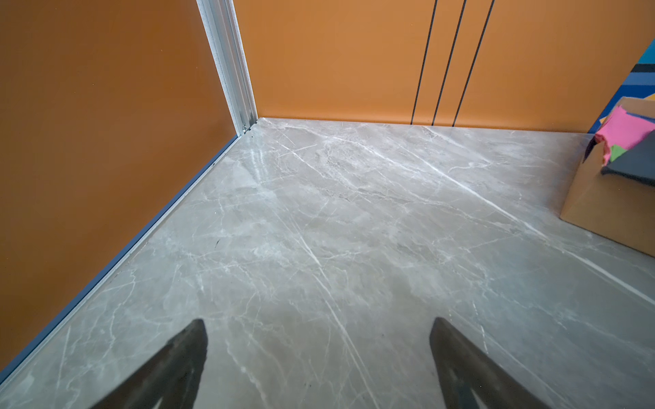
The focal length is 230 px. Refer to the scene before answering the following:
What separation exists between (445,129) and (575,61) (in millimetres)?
186

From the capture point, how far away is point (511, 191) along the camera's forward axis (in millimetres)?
265

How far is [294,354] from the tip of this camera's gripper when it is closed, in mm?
86

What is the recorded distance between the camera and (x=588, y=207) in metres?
0.212

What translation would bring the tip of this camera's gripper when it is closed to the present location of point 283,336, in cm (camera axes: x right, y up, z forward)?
(-2.6, -4.4, 7.6)

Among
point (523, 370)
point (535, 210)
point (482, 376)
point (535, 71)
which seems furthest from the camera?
point (535, 71)

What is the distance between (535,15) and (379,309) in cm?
42.3

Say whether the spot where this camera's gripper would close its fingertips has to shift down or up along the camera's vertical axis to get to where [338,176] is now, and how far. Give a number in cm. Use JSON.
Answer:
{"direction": "up", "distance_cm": 8.0}

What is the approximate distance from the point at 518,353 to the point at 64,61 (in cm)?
44.1

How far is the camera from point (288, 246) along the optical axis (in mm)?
229

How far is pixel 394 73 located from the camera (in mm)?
395

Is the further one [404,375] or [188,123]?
[188,123]

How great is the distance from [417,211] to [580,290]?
13.3 centimetres

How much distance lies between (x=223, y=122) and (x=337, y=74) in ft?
0.771

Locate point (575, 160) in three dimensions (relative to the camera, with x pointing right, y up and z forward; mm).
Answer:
(334, 49, 299)

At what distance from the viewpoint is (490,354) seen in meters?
0.154

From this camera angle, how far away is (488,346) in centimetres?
15.8

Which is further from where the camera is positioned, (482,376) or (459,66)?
(459,66)

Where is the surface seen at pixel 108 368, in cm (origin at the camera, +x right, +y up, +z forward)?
(-14.9, -11.2, 16.3)

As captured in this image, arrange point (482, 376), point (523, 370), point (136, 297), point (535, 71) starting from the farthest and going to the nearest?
point (535, 71) > point (136, 297) > point (523, 370) > point (482, 376)

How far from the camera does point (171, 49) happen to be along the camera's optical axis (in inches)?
12.79

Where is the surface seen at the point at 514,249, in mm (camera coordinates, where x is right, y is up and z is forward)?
(180, -43, 210)

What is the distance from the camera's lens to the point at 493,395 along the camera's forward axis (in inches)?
2.45

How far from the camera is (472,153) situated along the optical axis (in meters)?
0.324

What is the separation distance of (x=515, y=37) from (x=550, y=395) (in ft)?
1.340

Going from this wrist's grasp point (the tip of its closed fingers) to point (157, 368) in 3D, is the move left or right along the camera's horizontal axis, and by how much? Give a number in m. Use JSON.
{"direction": "left", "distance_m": 0.047}

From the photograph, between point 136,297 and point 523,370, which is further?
point 136,297
